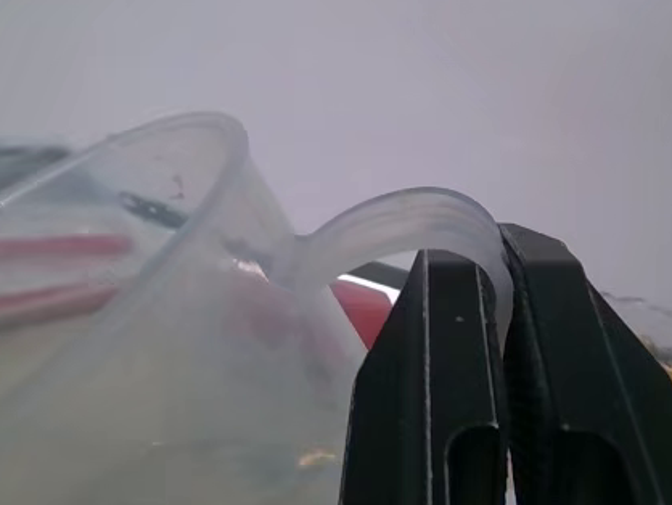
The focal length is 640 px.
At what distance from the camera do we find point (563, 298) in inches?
2.83

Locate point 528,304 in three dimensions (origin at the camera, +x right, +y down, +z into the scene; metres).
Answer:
(0.022, 0.006, 0.072)

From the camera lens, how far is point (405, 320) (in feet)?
0.238

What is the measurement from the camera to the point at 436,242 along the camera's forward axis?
83 mm

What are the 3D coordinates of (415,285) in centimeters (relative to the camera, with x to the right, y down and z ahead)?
(0.9, 0.4, 7.5)

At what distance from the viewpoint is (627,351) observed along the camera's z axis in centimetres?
6.5

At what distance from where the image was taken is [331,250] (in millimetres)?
73

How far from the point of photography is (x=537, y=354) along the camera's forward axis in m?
0.066

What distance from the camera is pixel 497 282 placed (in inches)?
3.09

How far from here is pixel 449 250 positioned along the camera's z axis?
8.2 cm

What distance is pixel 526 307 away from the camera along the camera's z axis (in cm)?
7.2
